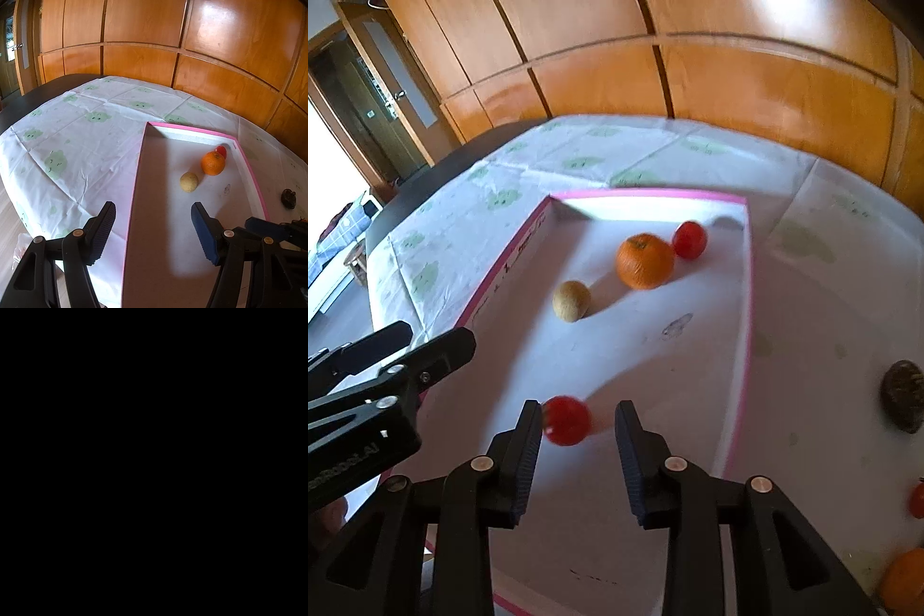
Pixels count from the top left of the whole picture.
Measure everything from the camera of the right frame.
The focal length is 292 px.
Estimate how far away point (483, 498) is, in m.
0.07
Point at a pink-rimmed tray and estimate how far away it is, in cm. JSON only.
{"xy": [747, 304], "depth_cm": 14.4}
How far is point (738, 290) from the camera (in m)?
0.18
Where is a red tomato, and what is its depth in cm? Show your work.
Pixel: (566, 419)
Edges: (567, 395), (569, 447)
Span in pixels = sqrt((569 - 567)^2 + (447 - 395)^2) = 52 px
True span ≈ 2.7 cm
Distance from the camera = focal length * true span / span in pixels = 292 * 2.7 / 52 = 15.2 cm
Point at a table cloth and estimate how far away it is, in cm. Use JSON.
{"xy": [821, 304], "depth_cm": 15.3}
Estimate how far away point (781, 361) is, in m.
0.14
